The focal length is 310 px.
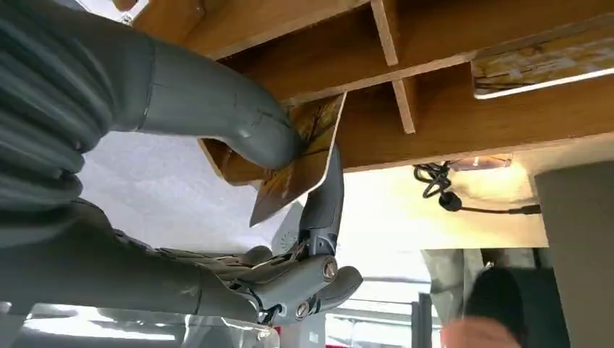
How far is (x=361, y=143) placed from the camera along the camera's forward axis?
14.6cm

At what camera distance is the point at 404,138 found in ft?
0.445

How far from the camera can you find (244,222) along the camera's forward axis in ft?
6.174
